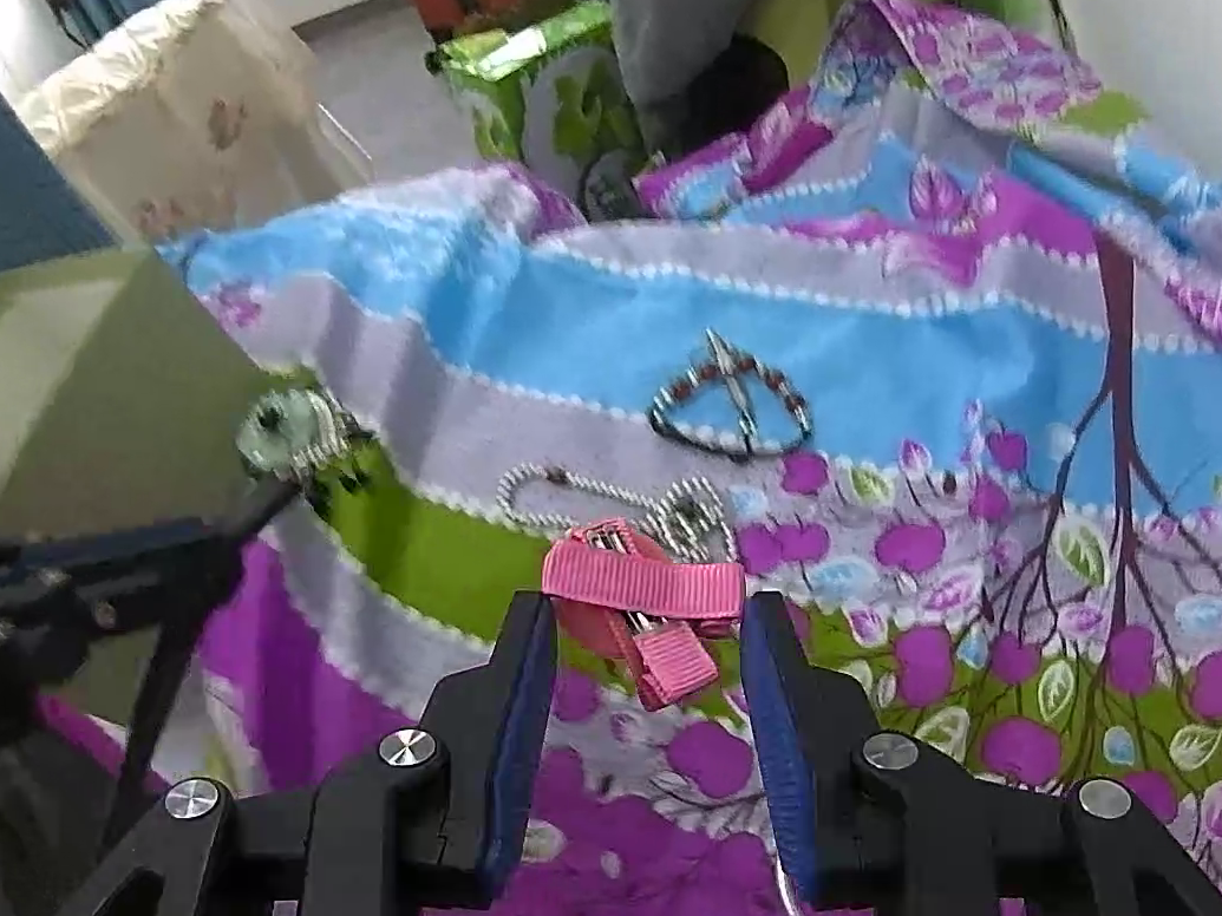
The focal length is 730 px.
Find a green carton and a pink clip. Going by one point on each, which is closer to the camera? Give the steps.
Green carton: at (542, 98), depth ≈ 67.7 cm
Pink clip: at (641, 609), depth ≈ 11.7 cm
Compare the depths: 11.7 < 67.7
Answer: pink clip
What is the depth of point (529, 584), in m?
0.241
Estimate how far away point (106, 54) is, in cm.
50.7
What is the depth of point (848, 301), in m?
0.289
